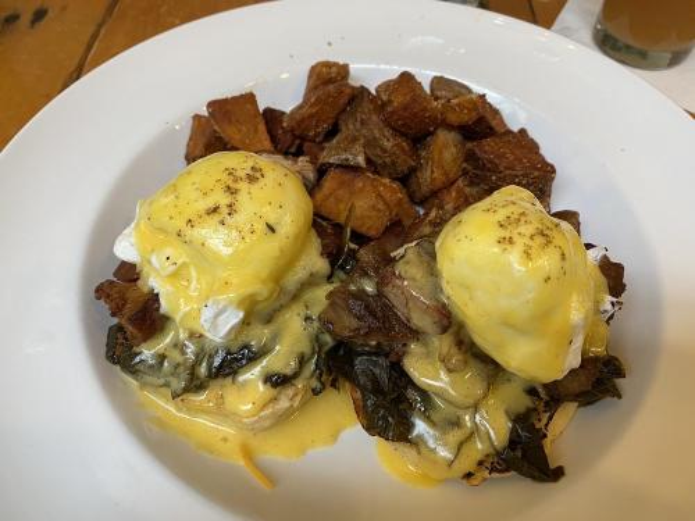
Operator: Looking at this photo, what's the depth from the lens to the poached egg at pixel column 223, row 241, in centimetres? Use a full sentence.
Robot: The poached egg at pixel column 223, row 241 appears at a camera distance of 35.6 cm.
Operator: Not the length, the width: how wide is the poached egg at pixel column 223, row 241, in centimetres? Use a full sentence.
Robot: To fit around the poached egg at pixel column 223, row 241, the fingers should spread 6.6 cm.
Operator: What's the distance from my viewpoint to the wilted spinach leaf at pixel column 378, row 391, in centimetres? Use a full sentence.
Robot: Seen from the camera, the wilted spinach leaf at pixel column 378, row 391 lies at a depth of 36.2 cm.
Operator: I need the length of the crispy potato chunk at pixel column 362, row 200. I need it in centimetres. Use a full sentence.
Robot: The maximum extent of the crispy potato chunk at pixel column 362, row 200 is roughly 4.1 cm.
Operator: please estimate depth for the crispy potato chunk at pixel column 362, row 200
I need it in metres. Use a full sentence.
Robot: The crispy potato chunk at pixel column 362, row 200 has a depth from the camera of 0.401 m.
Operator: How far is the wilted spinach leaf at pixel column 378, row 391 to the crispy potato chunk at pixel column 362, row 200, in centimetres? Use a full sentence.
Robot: In the real scene, the wilted spinach leaf at pixel column 378, row 391 and the crispy potato chunk at pixel column 362, row 200 are separated by 8.0 cm, point to point.
